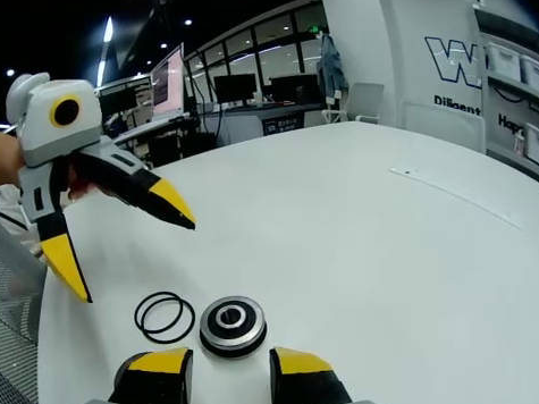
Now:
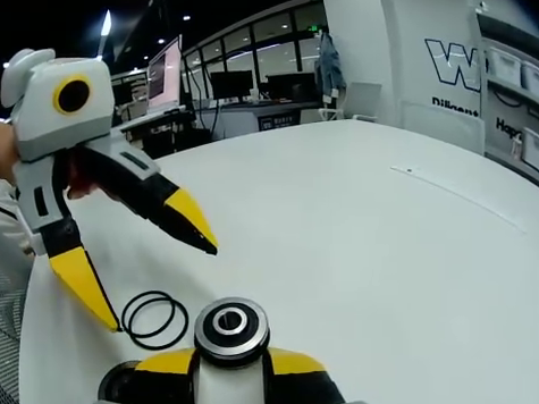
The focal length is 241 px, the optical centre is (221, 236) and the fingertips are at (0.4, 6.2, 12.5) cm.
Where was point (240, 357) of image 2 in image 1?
[240, 348]
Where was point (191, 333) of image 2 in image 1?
[197, 327]
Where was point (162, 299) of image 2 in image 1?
[171, 298]
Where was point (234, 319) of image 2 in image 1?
[234, 315]
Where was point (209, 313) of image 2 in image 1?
[212, 310]
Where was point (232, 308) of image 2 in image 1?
[232, 305]
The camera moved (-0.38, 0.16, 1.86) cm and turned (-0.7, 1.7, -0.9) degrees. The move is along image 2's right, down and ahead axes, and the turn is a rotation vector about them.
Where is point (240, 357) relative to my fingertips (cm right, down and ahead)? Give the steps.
In image 1: (240, 348)
Lens distortion: too large to triangulate
Depth ≈ 11.4 cm
Right of the camera ≈ 1.0 cm
Down from the camera ≈ 6.3 cm
Offset = (right, down, depth) − fingertips = (1.0, 6.3, 11.4) − (0.4, 6.2, 12.5) = (0.6, 0.1, -1.1) cm
Would closing now pinch that exact spot? yes
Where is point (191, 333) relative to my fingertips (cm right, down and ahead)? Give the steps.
In image 1: (197, 327)
Lens distortion: small
Without the rotation = (197, 327) rotated by (0.7, -1.7, 0.9) degrees = (188, 324)
Disparity in y = 324 − 333 = -9 px, too small to triangulate
Depth ≈ 14.8 cm
Right of the camera ≈ -2.0 cm
Down from the camera ≈ 6.3 cm
Offset = (right, down, depth) − fingertips = (-2.0, 6.3, 14.8) − (0.4, 6.2, 12.5) = (-2.4, 0.1, 2.3) cm
Would closing now pinch that exact spot? no
